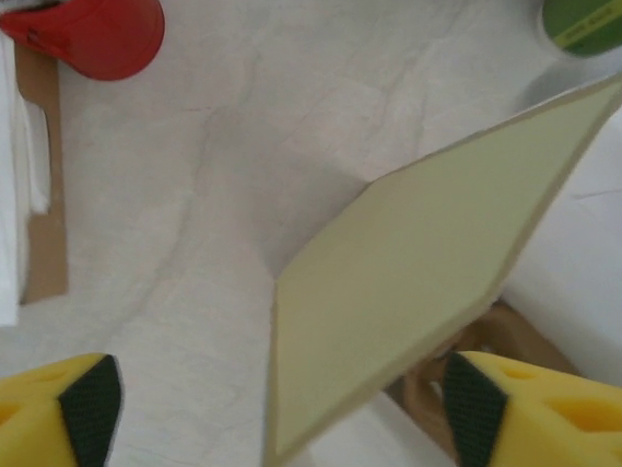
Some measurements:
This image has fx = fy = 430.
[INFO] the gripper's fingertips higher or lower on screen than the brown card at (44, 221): Lower
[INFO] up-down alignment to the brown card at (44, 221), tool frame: Down: 0.070 m
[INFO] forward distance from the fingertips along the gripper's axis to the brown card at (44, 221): 0.208 m
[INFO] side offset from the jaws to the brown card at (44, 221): Left: 0.170 m
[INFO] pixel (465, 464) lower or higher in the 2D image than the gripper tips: Lower
